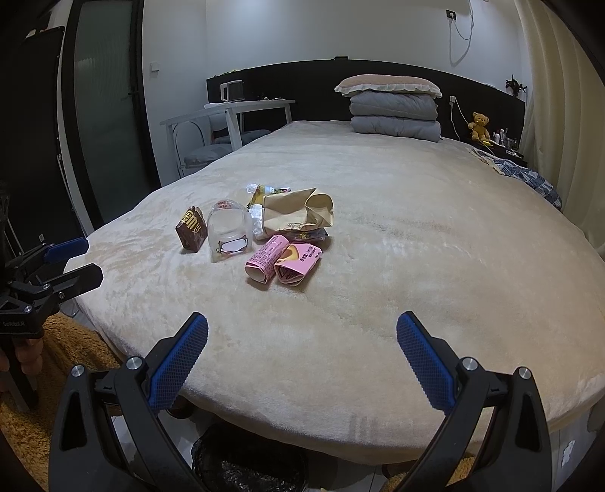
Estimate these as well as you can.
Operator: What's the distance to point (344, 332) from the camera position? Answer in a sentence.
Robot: Point (344, 332) sits about 0.22 metres away.
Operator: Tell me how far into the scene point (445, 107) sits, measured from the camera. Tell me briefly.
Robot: Roughly 1.32 metres from the viewpoint.
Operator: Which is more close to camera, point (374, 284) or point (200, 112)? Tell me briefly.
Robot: Should be point (374, 284).
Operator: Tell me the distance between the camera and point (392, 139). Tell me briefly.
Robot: 1.09 metres, roughly.
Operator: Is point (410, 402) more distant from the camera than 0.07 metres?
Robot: yes
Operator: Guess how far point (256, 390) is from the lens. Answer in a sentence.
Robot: It's roughly 0.18 metres from the lens.
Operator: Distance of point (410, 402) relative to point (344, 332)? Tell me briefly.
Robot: About 0.10 metres.
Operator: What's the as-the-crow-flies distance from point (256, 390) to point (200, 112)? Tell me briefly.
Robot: Looks like 1.33 metres.
